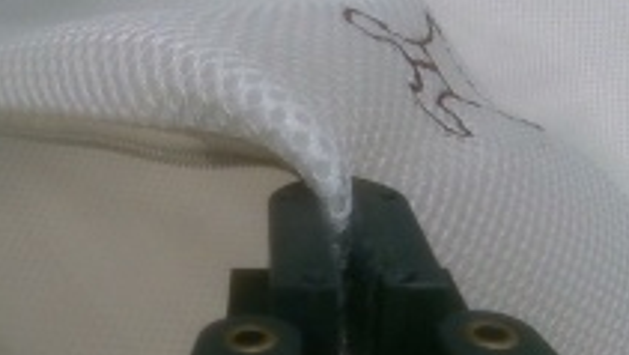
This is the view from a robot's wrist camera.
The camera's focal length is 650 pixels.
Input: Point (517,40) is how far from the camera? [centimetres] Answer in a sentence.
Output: The distance between the lens and point (517,40) is 35.4 centimetres.
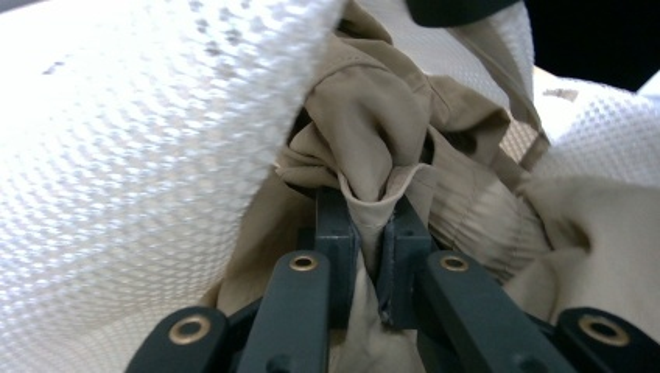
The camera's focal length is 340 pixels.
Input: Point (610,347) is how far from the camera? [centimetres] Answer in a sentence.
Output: The distance between the lens and point (610,347) is 5.1 centimetres.
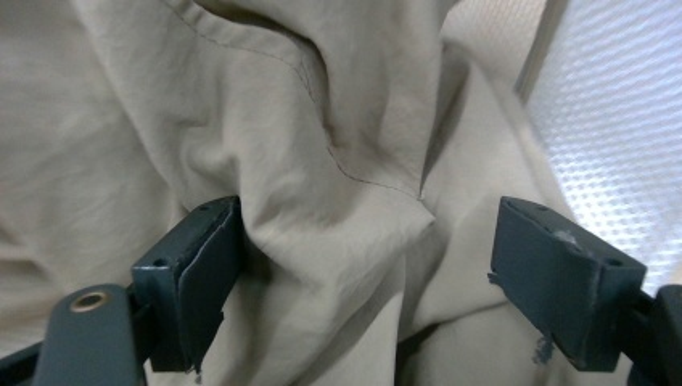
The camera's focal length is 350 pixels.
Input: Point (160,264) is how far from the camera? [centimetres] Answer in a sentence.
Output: The distance between the lens and point (160,264) is 6.6 centimetres.
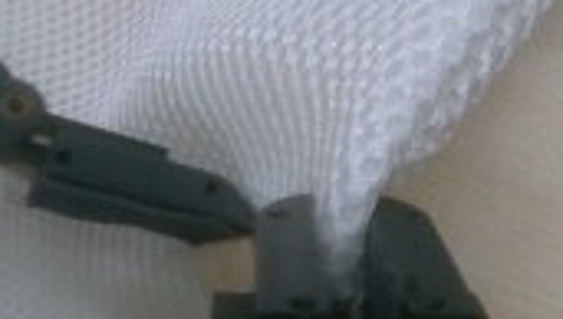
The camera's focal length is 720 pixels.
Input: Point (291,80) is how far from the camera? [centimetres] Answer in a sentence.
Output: The distance between the lens and point (291,80) is 11.8 centimetres.
